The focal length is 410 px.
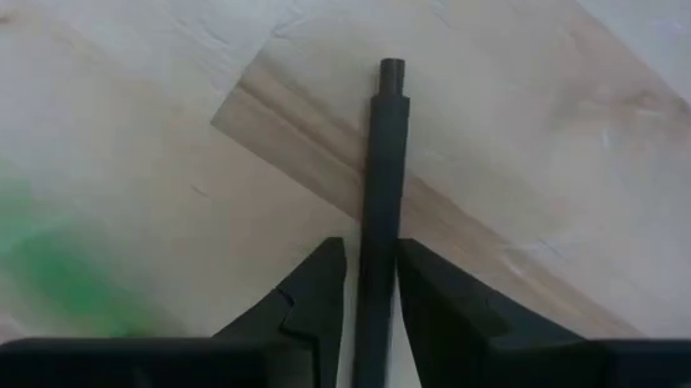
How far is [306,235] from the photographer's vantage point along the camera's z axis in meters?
0.106

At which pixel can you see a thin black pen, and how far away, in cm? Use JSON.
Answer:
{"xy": [381, 195], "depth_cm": 10.5}

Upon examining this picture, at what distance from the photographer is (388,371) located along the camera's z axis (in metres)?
0.115

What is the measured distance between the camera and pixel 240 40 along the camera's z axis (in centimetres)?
9.6

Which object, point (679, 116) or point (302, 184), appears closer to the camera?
point (302, 184)

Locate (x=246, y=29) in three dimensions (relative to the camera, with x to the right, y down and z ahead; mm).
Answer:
(-24, -40, 96)

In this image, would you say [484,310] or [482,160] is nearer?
[484,310]

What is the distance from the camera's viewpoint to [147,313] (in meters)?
0.100

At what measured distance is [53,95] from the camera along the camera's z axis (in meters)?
0.089

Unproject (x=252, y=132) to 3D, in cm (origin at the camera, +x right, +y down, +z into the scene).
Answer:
(-2.3, -1.5, 9.9)

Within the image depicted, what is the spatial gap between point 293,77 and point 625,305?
0.123 meters

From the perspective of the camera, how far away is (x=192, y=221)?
9.9 cm

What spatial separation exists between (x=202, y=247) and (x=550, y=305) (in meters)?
0.102

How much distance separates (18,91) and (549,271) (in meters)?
0.146

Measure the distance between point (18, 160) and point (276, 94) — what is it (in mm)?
61

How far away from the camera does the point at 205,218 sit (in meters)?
0.100

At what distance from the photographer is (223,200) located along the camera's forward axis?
0.328 feet

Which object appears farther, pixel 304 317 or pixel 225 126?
pixel 225 126
